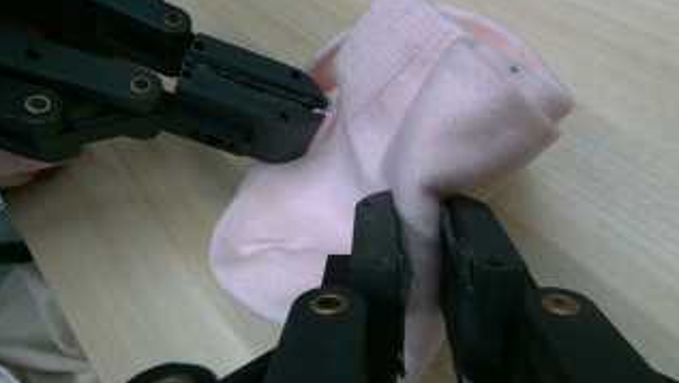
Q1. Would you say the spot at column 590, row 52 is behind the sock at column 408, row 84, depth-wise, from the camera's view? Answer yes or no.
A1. Yes

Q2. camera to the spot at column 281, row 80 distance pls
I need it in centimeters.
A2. 13.5 centimeters

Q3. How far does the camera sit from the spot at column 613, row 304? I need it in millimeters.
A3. 109 millimeters

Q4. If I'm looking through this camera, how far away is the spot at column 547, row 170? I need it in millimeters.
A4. 129 millimeters

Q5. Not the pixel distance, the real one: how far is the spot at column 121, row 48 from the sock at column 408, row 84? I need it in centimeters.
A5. 9.3 centimeters

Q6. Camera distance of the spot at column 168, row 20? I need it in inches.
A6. 5.4 inches

